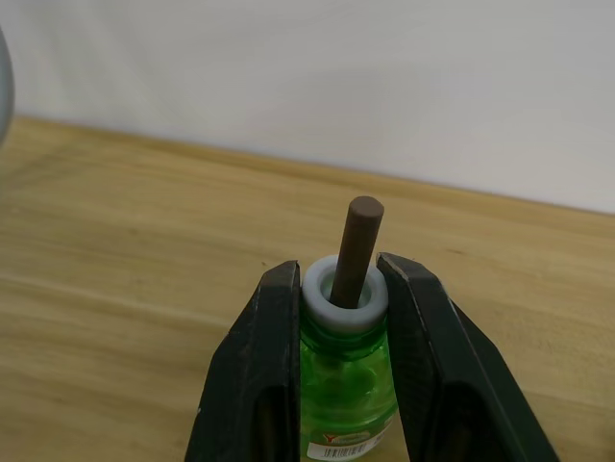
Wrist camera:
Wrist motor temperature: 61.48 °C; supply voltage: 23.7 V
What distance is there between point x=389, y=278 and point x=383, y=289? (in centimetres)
0.3
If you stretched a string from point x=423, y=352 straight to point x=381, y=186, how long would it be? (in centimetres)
20.7
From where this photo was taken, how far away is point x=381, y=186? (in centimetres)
26.4
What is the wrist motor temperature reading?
The wrist motor temperature is 61.48 °C.
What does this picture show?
A dark two-fingered gripper is around the neck of a see-through green bottle with a brown stick poking out of its top, with a wooden surface and a pale wall behind.
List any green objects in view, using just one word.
Bottle
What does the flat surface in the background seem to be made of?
It seems to be made of wood.
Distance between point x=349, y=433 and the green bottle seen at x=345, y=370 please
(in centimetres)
2.2
